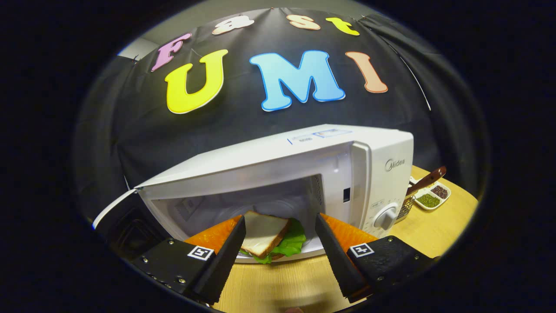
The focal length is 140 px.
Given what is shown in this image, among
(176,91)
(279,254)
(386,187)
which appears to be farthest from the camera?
(176,91)

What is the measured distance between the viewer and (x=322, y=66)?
1.457ft

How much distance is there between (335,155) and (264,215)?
219 mm

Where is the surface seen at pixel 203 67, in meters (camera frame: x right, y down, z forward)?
(-0.319, -0.442, 0.399)

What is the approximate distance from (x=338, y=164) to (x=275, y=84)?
456mm

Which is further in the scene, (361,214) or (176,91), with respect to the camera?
(176,91)

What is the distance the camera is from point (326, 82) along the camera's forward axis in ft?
1.51

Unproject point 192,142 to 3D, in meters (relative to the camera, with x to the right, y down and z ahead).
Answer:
(-0.343, -0.075, 0.470)

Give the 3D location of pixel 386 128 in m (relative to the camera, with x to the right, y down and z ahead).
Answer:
(0.508, -0.169, 0.503)

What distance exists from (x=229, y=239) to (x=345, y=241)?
0.308 ft

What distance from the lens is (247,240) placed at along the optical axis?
0.681 feet

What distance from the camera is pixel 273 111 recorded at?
47.2 centimetres

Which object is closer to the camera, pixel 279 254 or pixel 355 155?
pixel 355 155

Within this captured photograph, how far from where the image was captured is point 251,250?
0.18m

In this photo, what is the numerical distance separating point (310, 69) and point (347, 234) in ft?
1.98

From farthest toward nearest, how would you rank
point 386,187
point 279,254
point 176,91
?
point 176,91 → point 279,254 → point 386,187

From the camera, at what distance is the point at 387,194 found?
0.414ft

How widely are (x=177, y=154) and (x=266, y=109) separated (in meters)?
0.42

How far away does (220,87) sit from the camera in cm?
42.0

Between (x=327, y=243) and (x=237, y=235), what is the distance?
8.4 centimetres

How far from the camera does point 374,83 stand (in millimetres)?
458

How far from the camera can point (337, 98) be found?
476mm

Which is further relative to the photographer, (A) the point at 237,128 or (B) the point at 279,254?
(A) the point at 237,128
